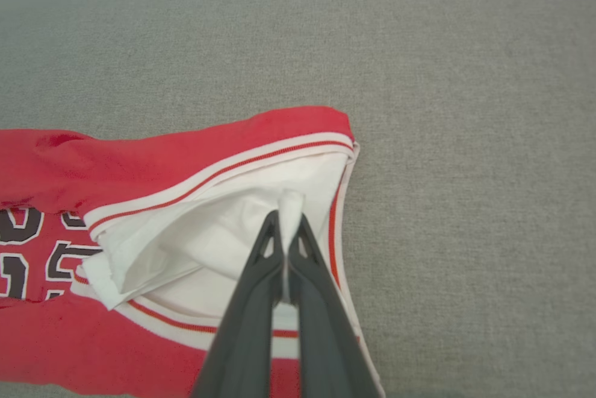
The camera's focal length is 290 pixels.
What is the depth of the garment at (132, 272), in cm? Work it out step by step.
Actual size ≈ 14.6 cm
Endpoints: (122, 140), (142, 397)
Size in the image = √((142 - 122)² + (397 - 140)²) = 258 px
Distance from the camera = focal length · actual size / size in the image = 290 · 14.6 / 258 = 16.4 cm
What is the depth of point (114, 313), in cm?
15.7
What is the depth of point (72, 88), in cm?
24.5
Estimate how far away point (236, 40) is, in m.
0.241
